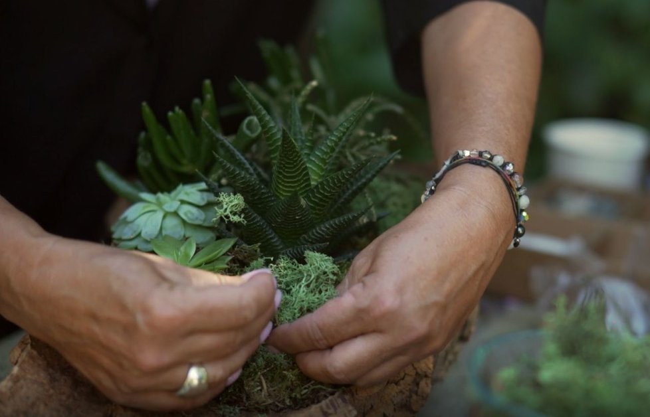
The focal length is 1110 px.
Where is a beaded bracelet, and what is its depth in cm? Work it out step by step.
Pixel: (504, 174)
Edges: (449, 157), (528, 206)
Span in pixels = sqrt((528 - 449)^2 + (206 - 157)^2) = 93 px
True span: about 7.2 cm
Depth = focal length * true span / span in pixels = 1110 * 7.2 / 93 = 85.9 cm
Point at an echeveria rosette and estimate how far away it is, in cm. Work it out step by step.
Pixel: (168, 218)
Edges: (112, 232), (215, 205)
Span in pixels = sqrt((215 - 112)^2 + (232 - 205)^2) = 106 px
True span: about 8.1 cm
Depth = focal length * true span / span in pixels = 1110 * 8.1 / 106 = 84.8 cm
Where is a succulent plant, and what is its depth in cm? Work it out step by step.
Pixel: (296, 184)
Edges: (205, 178), (361, 190)
Span in pixels = sqrt((361 - 205)^2 + (190 - 178)^2) = 156 px
True span: about 11.6 cm
Depth = focal length * true span / span in pixels = 1110 * 11.6 / 156 = 82.5 cm
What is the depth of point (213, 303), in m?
0.69
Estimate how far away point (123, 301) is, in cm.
69.0
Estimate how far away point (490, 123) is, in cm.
90.1
